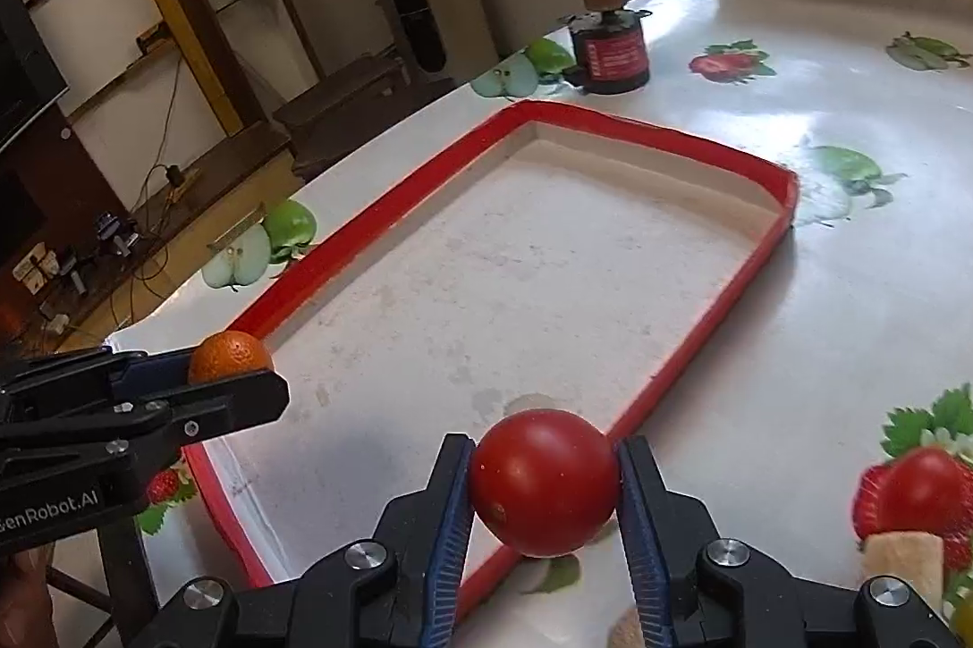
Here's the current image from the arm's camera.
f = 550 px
How about the tomato at (x=544, y=477), does it exceed 5.6 centimeters across?
(A) Yes
(B) No
B

How far are the small orange fruit at (x=231, y=353) and the tomato at (x=544, y=477) from each other?
(A) 21.1 centimeters
(B) 13.2 centimeters
B

the tomato at (x=544, y=477) vs the small orange fruit at (x=231, y=353), which is further away
(A) the tomato
(B) the small orange fruit
B

Checking: how far is the red label at (x=613, y=58) from my camera right now?
(A) 38.4 centimeters
(B) 79.4 centimeters
A

